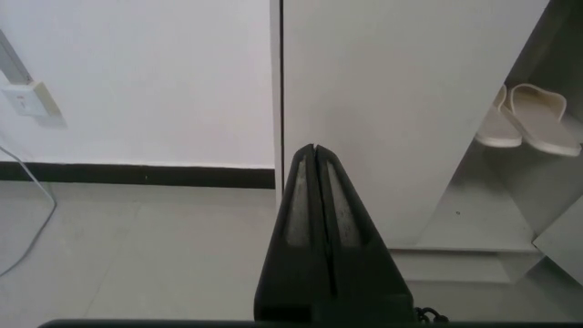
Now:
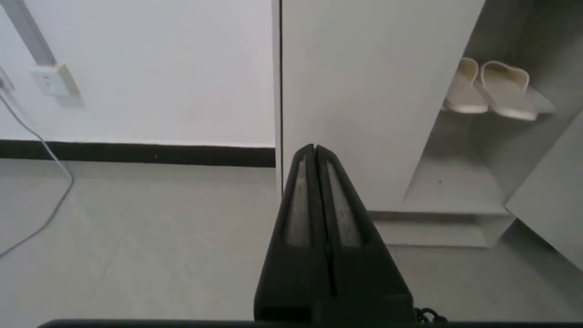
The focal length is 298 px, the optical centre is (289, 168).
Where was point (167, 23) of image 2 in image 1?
[153, 37]
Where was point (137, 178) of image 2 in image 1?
[125, 202]
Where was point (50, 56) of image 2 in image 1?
[25, 74]
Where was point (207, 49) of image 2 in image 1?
[198, 66]
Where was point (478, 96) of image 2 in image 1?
[509, 125]
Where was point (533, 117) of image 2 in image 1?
[576, 153]
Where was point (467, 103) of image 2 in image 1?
[498, 136]
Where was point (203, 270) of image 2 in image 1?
[195, 312]
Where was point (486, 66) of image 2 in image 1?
[516, 90]
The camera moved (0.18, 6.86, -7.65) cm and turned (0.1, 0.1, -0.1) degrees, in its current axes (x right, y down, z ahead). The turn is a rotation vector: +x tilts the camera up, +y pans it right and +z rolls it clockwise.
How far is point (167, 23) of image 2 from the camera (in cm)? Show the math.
In image 1: (153, 37)
Lens distortion: small
With the camera's turn undone = (153, 37) rotated by (-0.1, -0.1, 0.1) degrees = (153, 37)
Parallax in x = 153 - 167 = -14 px
Pixels from centre = 153 - 289 = -136 px
Depth = (focal length * move right - pixels from centre * move ahead) / parallax = (298 * 0.18 - (-136) * (-7.65)) / (-14) = (53.64 - 1040.4) / (-14) = -986.76 / (-14) = 70.5 cm
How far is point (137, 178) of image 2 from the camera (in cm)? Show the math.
In image 1: (125, 202)
Lens distortion: small
With the camera's turn undone = (125, 202) rotated by (-0.1, -0.1, 0.1) degrees = (124, 202)
Parallax in y = 202 - 178 = 24 px
Pixels from centre = 202 - 168 = 34 px
Depth = (focal length * move down - pixels from centre * move ahead) / parallax = (298 * 6.86 - 34 * (-7.65)) / 24 = (2044.28 - (-260.1)) / 24 = 2304.38 / 24 = 96.0 cm
